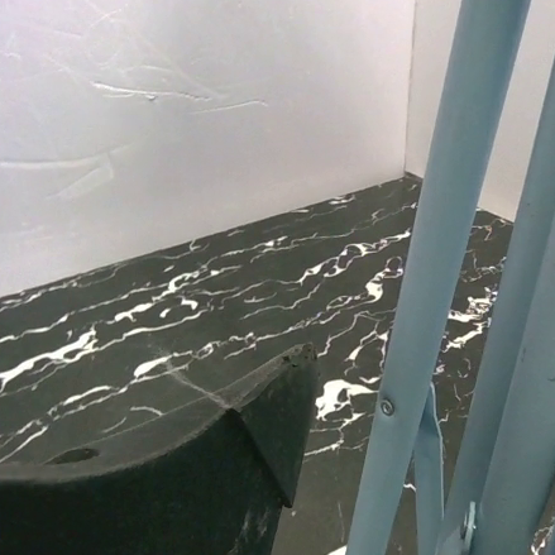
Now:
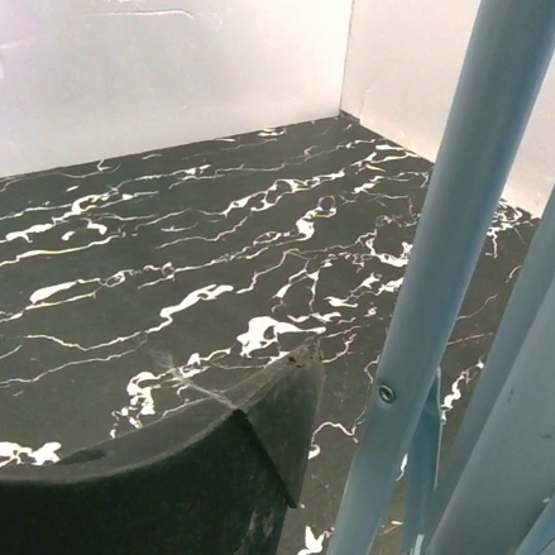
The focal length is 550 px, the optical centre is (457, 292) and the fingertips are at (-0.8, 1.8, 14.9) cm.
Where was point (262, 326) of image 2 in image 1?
[336, 389]
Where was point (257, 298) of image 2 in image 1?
[331, 362]
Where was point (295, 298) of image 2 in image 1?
[366, 360]
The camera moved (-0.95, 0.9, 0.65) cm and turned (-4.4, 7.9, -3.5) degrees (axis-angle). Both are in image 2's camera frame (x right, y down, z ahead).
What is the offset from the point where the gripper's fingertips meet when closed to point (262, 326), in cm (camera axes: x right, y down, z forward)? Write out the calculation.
Match in image 1: (336, 389)
Lens distortion: small
With the camera's turn undone = (336, 389) rotated by (4.4, -7.9, 3.5) degrees = (251, 339)
Disparity in y = 339 - 326 = 13 px
Pixels from centre = 339 - 292 = 47 px
Depth = (focal length * move down - pixels from centre * move ahead) / disparity = (550 * 0.9 - 47 * 0.65) / 13 = (495 - 30.55) / 13 = 464.45 / 13 = 35.7 cm
Right of the camera = (x - centre x) * depth / focal length = (262 - 457) * 35.7 / 550 = -12.7 cm
Down from the camera = (y - centre y) * depth / focal length = (326 - 292) * 35.7 / 550 = 2.2 cm
From the fingertips = (right, down, depth) - fingertips = (-12.7, 2.2, 35.7) - (-0.8, 1.8, 14.9) = (-11.9, 0.4, 20.8) cm
Would closing now pinch that exact spot? no
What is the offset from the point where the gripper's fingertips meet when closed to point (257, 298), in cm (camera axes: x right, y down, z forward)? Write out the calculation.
Match in image 1: (331, 362)
Lens distortion: small
With the camera's turn undone = (331, 362) rotated by (4.4, -7.9, 3.5) degrees = (246, 311)
Disparity in y = 311 - 298 = 13 px
Pixels from centre = 311 - 292 = 19 px
Depth = (focal length * move down - pixels from centre * move ahead) / disparity = (550 * 0.9 - 19 * 0.65) / 13 = (495 - 12.35) / 13 = 482.65 / 13 = 37.1 cm
Right of the camera = (x - centre x) * depth / focal length = (257 - 457) * 37.1 / 550 = -13.5 cm
Down from the camera = (y - centre y) * depth / focal length = (298 - 292) * 37.1 / 550 = 0.4 cm
From the fingertips = (right, down, depth) - fingertips = (-13.5, 0.4, 37.1) - (-0.8, 1.8, 14.9) = (-12.7, -1.4, 22.2) cm
Would closing now pinch that exact spot? no
